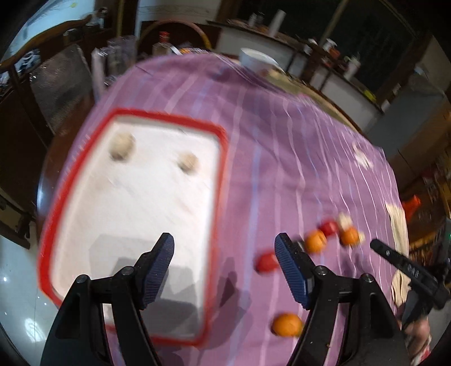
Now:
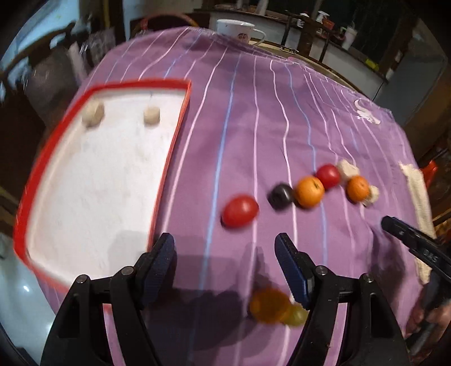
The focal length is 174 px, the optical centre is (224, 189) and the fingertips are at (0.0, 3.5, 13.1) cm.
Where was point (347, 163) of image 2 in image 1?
[343, 216]
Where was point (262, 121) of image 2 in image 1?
[282, 175]
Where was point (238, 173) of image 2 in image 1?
[265, 228]
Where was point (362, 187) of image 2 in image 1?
[353, 237]
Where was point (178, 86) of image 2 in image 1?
[211, 129]
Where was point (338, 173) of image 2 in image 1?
[337, 227]
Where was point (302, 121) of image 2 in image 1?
[312, 174]
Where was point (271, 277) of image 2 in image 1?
[288, 307]
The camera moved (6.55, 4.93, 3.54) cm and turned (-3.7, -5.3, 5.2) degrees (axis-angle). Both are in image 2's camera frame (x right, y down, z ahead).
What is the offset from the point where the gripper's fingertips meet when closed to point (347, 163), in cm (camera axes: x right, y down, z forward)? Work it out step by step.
Same point in image 1: (343, 216)
Lens distortion: too large to triangulate
Depth by eye ≈ 18.9 cm
Right of the camera ≈ 16.4 cm
Down from the camera ≈ -3.5 cm
From the fingertips = (right, down, depth) − fingertips = (16.4, -3.5, 18.9) − (0.0, 3.5, 13.1) = (16.4, -7.0, 5.8) cm
Between the fingers? no
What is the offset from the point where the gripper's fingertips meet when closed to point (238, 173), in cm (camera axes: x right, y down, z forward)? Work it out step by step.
Same point in image 1: (265, 228)
Lens distortion: small
Corrected for the turn = (265, 228) rotated by (3.7, 5.3, -5.2) degrees = (285, 213)
Disparity in x = 285 − 238 = 47 px
Pixels from centre = 285 − 224 = 61 px
Depth = (focal length × move right − pixels from centre × move ahead) ÷ disparity = (174 × 6.55 − 61 × 3.54) ÷ 47 = (1139.7 − 215.94) ÷ 47 = 923.76 ÷ 47 = 19.7 cm
Right of the camera = (x − centre x) × depth ÷ focal length = (238 − 224) × 19.7 ÷ 174 = 1.6 cm
Down from the camera = (y − centre y) × depth ÷ focal length = (173 − 189) × 19.7 ÷ 174 = -1.8 cm
From the fingertips = (right, down, depth) − fingertips = (1.6, -1.8, 19.7) − (0.0, 3.5, 13.1) = (1.6, -5.3, 6.6) cm
Between the fingers? no
